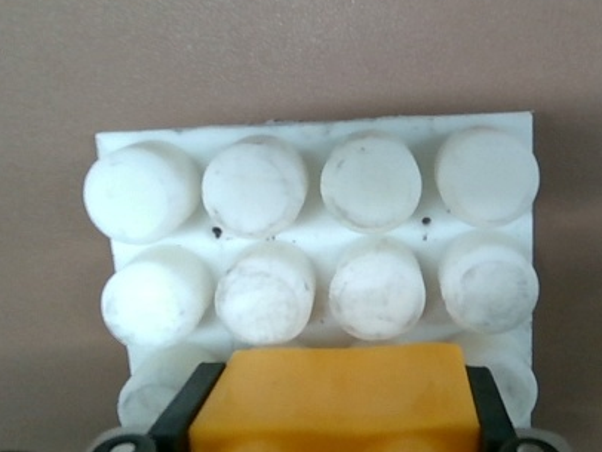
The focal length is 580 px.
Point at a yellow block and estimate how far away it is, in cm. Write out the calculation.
Location: (361, 434)
Opposite edges: (190, 433), (479, 433)
Apparent size = 479 - 190 = 289 px
Real size ≈ 5.9 cm
Depth = focal length · real size / apparent size = 580 · 5.9 / 289 = 11.8 cm
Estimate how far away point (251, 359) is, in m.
0.145
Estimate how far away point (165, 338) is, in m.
0.163
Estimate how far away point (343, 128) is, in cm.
17.2
